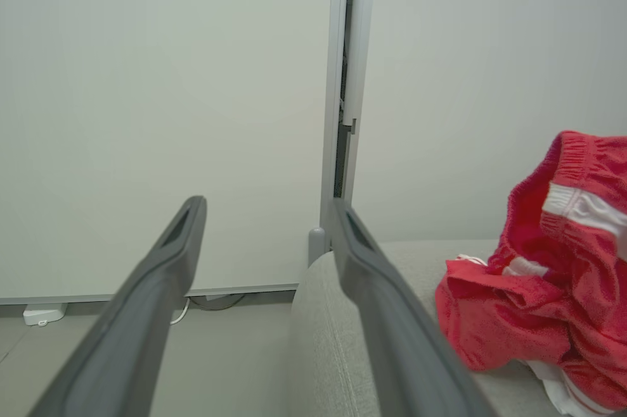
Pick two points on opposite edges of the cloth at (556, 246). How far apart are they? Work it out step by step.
True size ≈ 17.0 cm
Opposite edges: (556, 138), (556, 366)
Apparent size = 366 - 138 = 228 px
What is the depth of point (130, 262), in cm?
74.9
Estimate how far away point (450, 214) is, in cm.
76.0
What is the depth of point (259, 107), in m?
0.636
